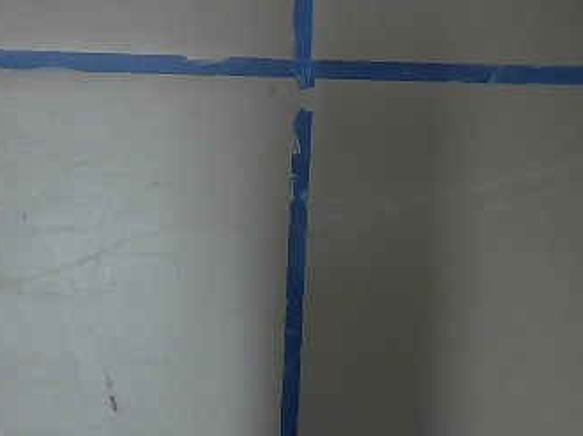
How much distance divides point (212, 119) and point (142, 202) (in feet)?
0.198

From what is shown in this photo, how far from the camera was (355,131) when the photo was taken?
44.7 centimetres

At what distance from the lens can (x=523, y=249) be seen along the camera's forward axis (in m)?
0.467

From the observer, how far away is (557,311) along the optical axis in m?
0.476

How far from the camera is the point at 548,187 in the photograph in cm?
46.0

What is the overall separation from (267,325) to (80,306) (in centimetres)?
10.7

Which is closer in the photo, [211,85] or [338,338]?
[211,85]

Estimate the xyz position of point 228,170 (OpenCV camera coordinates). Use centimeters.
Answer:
(-3.5, -2.6, 44.7)

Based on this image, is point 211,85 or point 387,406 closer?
point 211,85

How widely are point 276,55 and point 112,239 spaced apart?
136mm

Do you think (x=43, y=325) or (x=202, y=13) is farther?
(x=43, y=325)

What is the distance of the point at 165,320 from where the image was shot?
0.463 metres

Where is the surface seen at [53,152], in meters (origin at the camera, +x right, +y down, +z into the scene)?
(-0.129, -0.036, 0.439)

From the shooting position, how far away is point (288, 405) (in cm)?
47.8

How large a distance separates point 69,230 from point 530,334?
0.882 ft

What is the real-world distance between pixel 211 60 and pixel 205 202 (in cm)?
7.7

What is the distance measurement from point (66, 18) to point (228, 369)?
215 mm

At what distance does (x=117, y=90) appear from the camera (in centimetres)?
43.5

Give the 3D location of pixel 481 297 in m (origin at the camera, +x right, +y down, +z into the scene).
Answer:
(0.108, 0.045, 0.471)

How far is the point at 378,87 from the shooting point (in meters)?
0.443

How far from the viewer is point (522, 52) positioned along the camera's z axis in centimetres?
44.4
